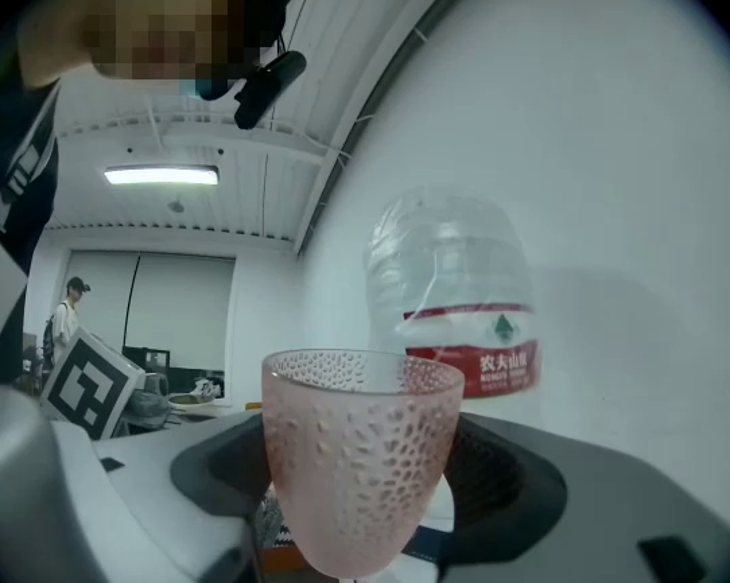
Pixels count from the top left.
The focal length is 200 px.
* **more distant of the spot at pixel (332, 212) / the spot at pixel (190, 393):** the spot at pixel (190, 393)
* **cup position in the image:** (360, 457)
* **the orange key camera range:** not in view
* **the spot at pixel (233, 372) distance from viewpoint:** 2.26 meters
